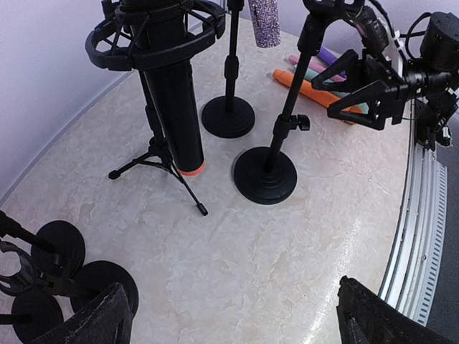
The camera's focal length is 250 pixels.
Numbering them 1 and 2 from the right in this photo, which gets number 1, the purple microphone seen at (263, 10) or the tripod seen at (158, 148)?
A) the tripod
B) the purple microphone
B
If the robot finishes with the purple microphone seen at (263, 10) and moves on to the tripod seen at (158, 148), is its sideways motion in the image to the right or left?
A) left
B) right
A
